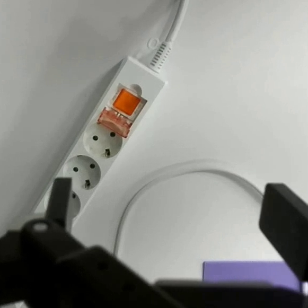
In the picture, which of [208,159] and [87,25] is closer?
[87,25]

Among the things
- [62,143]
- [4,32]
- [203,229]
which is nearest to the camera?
[4,32]

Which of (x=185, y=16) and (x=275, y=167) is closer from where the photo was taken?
(x=185, y=16)

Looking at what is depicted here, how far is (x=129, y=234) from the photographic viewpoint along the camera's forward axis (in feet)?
1.536

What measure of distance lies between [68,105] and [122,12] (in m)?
0.112

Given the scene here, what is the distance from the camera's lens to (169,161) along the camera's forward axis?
17.47 inches

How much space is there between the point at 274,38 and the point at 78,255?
374 mm

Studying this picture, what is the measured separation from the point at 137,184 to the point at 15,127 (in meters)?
0.155

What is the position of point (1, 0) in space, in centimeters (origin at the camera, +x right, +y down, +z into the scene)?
(-15.7, -16.0, 38.6)

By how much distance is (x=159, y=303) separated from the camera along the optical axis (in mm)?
79

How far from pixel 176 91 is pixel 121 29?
0.284 ft

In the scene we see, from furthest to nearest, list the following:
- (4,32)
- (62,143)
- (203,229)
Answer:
1. (203,229)
2. (62,143)
3. (4,32)

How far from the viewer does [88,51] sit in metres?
0.406

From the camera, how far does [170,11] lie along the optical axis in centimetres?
39.9

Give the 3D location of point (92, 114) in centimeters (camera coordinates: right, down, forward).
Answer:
(-6.2, -4.0, 38.7)

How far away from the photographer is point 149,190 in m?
0.452

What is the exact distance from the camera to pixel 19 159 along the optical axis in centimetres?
43.5

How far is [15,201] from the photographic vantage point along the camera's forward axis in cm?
44.9

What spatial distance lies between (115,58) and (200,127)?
118 millimetres

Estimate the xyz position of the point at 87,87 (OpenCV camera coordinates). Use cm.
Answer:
(-7.2, -7.3, 41.6)

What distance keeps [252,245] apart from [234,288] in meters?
0.397

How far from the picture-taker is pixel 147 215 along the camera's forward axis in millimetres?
462
